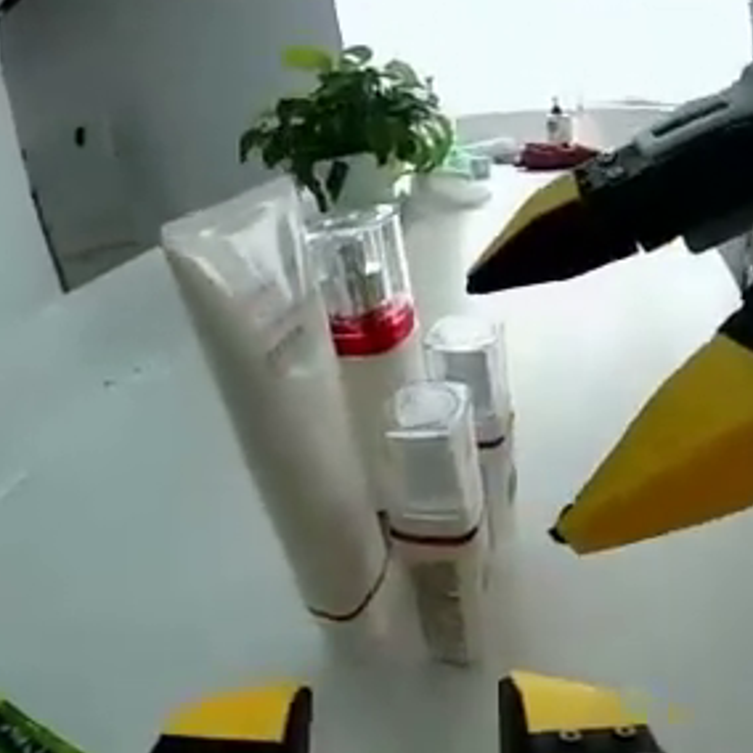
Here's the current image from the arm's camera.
If the image is read out row by row starting from the top, is the small white bottle near [438, 531] reached before the potted plant?
Answer: no
First claim: the small white bottle near [438, 531] is closer to the camera than the potted plant. Second claim: the potted plant is closer to the camera than the small white bottle near [438, 531]. Which should be accepted, the first claim or the second claim?
Answer: the first claim
If something moved straight from the lens to each object at the same pace, which trip, to the potted plant or the small white bottle near [438, 531], would be slower?
Answer: the potted plant
